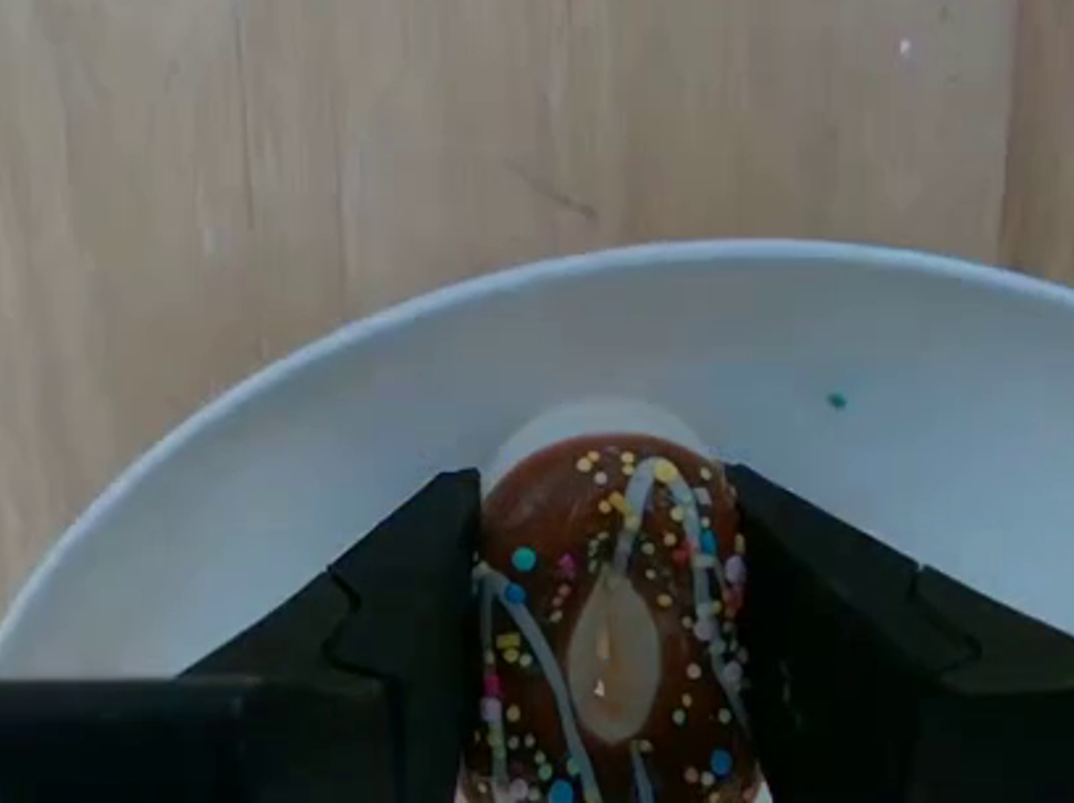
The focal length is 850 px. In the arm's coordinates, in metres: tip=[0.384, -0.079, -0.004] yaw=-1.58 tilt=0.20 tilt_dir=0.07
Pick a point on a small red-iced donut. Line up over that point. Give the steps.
Small red-iced donut: pixel (613, 722)
Spot straight below the gripper: (584, 486)
Error right in the picture ~ 0.001 m
Error up in the picture ~ -0.015 m
Picture right, in the arm's axes = (cos(yaw), sin(yaw)) = (cos(-1.58), sin(-1.58)) = (-0.009, -1.000)
Picture up, in the arm's axes = (-sin(yaw), cos(yaw)) = (1.000, -0.009)
Move = error right * picture right + error up * picture up = 0.001 * (-0.009, -1.000) + (-0.015) * (1.000, -0.009) = (-0.015, -0.001) m
Goal = tip + move = (0.384, -0.079) + (-0.015, -0.001) = (0.369, -0.080) m
Distance to move = sqrt((-0.015)**2 + (-0.001)**2) = 0.015 m
Lined up before the move (within 0.02 m)? 0.015 < 0.02, so yes
